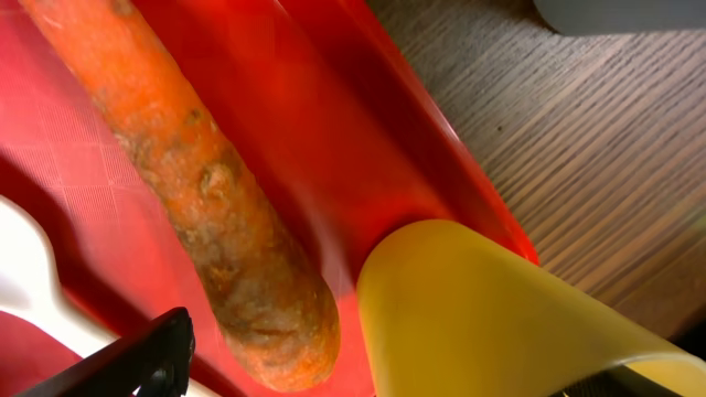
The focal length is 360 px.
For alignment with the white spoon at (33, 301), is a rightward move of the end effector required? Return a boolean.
false
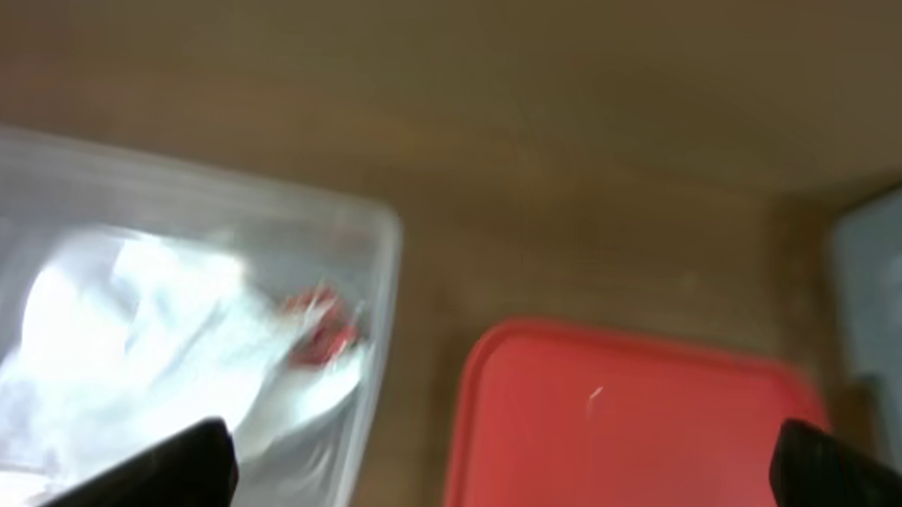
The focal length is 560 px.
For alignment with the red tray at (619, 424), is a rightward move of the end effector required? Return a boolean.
true
